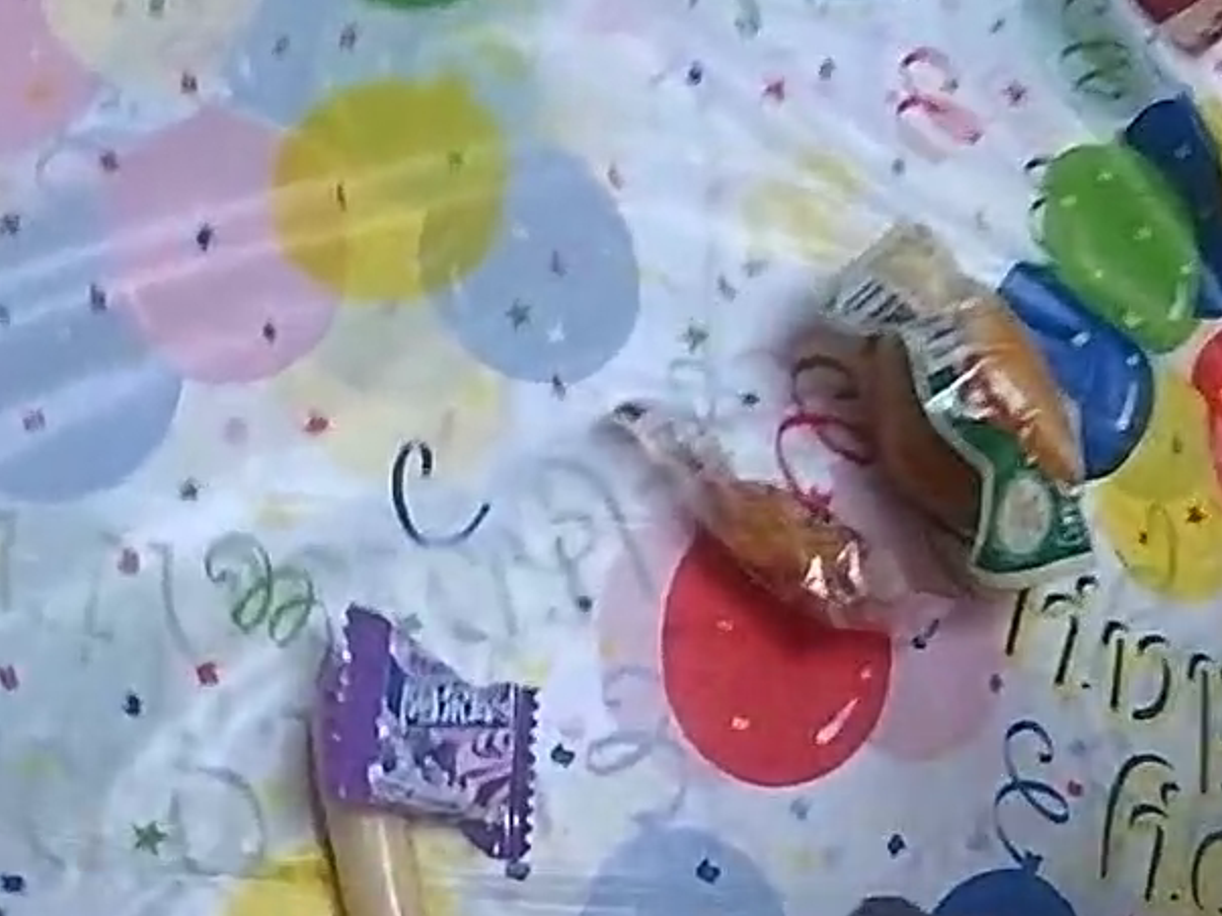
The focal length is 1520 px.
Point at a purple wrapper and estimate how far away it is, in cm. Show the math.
Pixel: (404, 736)
Edges: (321, 693), (531, 769)
Apparent size = sqrt((531 - 321)^2 + (769 - 693)^2) = 223 px
Real size ≈ 3.6 cm
Depth = focal length * real size / apparent size = 1520 * 3.6 / 223 = 24.5 cm
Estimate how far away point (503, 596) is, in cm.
25.1
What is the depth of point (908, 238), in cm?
25.9
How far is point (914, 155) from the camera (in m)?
0.300
